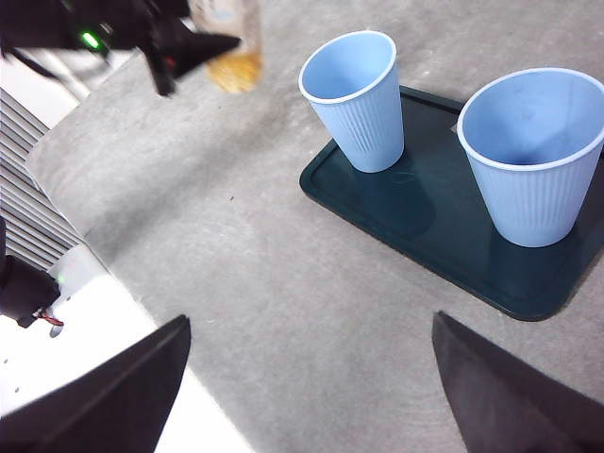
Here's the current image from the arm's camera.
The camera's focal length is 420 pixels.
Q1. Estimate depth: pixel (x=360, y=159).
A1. 401 mm.

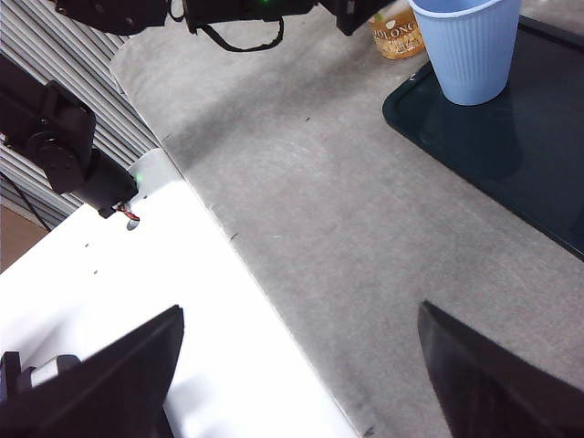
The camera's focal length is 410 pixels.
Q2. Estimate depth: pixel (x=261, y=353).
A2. 341 mm.

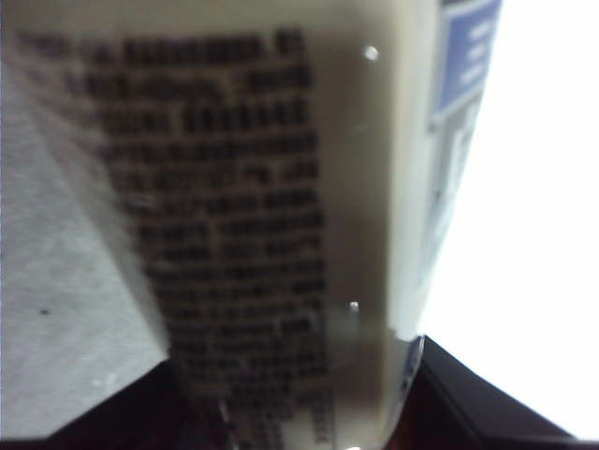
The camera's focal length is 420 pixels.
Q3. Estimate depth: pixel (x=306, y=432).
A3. 74 mm.

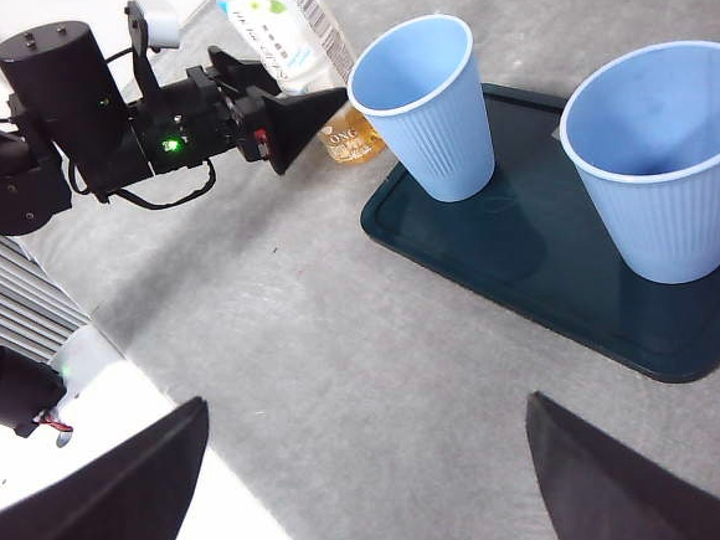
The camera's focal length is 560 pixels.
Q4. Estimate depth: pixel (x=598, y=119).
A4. 287 mm.

